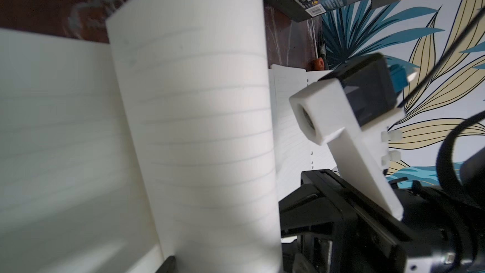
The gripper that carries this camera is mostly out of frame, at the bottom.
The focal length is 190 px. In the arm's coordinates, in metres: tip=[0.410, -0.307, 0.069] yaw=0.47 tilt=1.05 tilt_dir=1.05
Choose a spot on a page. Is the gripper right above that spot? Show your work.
Page: at (189, 55)
Spot straight below the gripper: (234, 261)
Offset right in the image ≈ -0.036 m
Offset up in the image ≈ 0.082 m
Image right, in the arm's axes = (cos(yaw), sin(yaw)) = (cos(0.47), sin(0.47)) = (0.892, 0.453)
Image up, in the arm's axes = (-sin(yaw), cos(yaw)) = (-0.453, 0.892)
Move = offset right · image right + offset up · image up = -0.036 · (0.892, 0.453) + 0.082 · (-0.453, 0.892) = (-0.069, 0.057) m
Goal = tip + move = (0.410, -0.307) + (-0.069, 0.057) = (0.341, -0.250) m
Length of the move = √((-0.069)² + 0.057²) = 0.089 m
Lined up (within 0.02 m)? 0.089 ≥ 0.02, so no
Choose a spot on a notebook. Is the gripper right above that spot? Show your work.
Notebook: at (125, 144)
Spot straight below the gripper: (234, 261)
Offset right in the image ≈ -0.032 m
Offset up in the image ≈ 0.056 m
Image right, in the arm's axes = (cos(yaw), sin(yaw)) = (cos(0.47), sin(0.47)) = (0.892, 0.453)
Image up, in the arm's axes = (-sin(yaw), cos(yaw)) = (-0.453, 0.892)
Move = offset right · image right + offset up · image up = -0.032 · (0.892, 0.453) + 0.056 · (-0.453, 0.892) = (-0.054, 0.035) m
Goal = tip + move = (0.410, -0.307) + (-0.054, 0.035) = (0.356, -0.272) m
Length of the move = √((-0.054)² + 0.035²) = 0.064 m
Lined up (within 0.02 m)? 0.064 ≥ 0.02, so no
